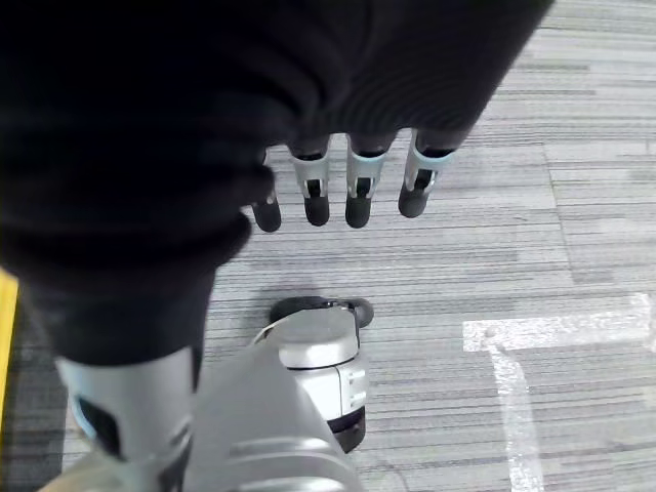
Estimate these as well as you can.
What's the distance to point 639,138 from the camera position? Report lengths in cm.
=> 65.5cm
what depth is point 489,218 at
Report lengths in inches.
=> 24.3in
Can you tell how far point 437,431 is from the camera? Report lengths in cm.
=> 54.4cm
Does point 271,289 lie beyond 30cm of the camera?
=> yes
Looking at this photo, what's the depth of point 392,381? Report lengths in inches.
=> 22.0in
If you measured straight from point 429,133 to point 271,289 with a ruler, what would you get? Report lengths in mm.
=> 496mm
